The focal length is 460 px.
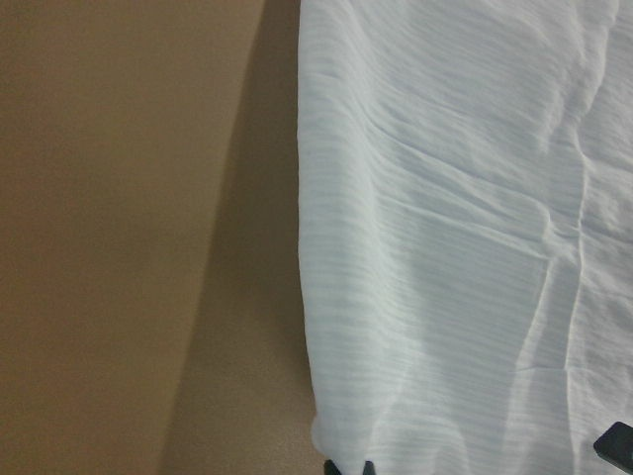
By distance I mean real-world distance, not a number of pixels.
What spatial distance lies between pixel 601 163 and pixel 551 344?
107 mm

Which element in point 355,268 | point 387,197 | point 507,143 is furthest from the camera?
point 507,143

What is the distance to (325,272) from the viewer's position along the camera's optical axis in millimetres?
169

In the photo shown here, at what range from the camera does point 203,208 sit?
20.2 cm

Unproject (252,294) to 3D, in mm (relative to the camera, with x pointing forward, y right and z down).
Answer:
(208, -29, 24)

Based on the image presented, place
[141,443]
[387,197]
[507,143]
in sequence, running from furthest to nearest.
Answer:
[507,143] > [387,197] > [141,443]

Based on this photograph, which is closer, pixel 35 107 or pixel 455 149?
pixel 35 107

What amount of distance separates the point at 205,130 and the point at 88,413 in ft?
0.421

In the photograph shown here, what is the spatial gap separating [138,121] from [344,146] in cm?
8.8

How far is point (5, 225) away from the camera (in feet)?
0.592

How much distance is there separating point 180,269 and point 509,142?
18.0cm

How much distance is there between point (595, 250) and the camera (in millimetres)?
258

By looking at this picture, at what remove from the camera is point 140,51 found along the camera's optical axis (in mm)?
196

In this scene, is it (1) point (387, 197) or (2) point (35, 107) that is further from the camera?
(1) point (387, 197)

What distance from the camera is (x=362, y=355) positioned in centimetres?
16.3

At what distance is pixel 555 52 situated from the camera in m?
0.253

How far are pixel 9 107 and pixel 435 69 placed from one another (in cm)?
19.2

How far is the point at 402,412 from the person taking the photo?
0.720ft

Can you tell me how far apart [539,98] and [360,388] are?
0.190 metres

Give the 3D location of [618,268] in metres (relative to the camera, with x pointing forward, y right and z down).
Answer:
(0.262, 0.172, 0.016)

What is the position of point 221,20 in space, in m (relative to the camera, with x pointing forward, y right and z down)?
(0.206, -0.043, -0.098)

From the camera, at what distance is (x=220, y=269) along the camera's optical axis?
204mm

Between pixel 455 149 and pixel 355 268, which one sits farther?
pixel 455 149
